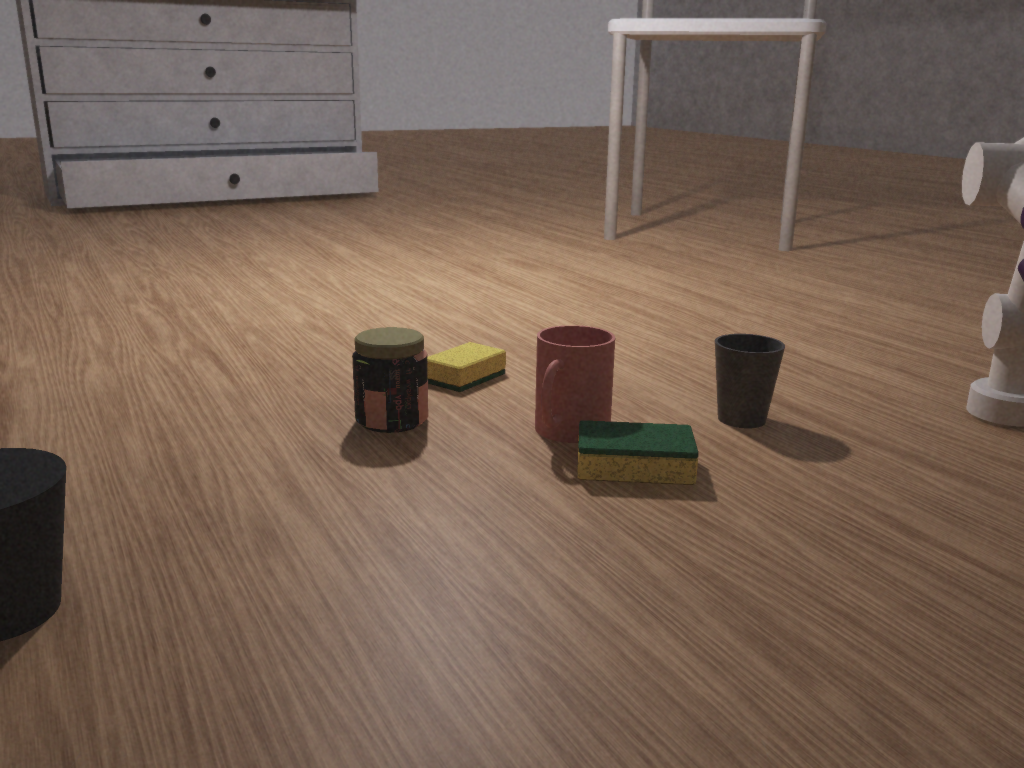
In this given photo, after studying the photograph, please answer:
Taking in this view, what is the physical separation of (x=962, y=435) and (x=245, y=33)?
219.4cm

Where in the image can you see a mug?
(572, 379)

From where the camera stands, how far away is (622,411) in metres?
1.02

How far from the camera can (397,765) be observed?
0.50 meters

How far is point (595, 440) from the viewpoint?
2.789 feet

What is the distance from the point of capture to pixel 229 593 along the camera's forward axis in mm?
656

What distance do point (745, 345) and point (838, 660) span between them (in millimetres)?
470

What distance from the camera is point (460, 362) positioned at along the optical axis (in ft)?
3.53

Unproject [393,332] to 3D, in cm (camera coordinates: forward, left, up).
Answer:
(96.0, 12.5, 5.4)

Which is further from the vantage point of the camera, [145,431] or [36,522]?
[145,431]

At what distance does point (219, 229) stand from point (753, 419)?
151.3cm

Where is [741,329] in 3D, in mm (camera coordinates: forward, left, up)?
(1346, -339, 81)

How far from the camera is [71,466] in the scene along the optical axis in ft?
2.81

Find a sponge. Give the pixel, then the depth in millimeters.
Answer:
(465,366), 1066 millimeters

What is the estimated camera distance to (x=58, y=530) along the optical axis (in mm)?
612

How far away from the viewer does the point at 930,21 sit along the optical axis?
4172 mm

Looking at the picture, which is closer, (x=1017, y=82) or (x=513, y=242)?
(x=513, y=242)

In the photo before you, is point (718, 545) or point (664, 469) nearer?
point (718, 545)

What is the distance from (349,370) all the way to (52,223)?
4.528 feet
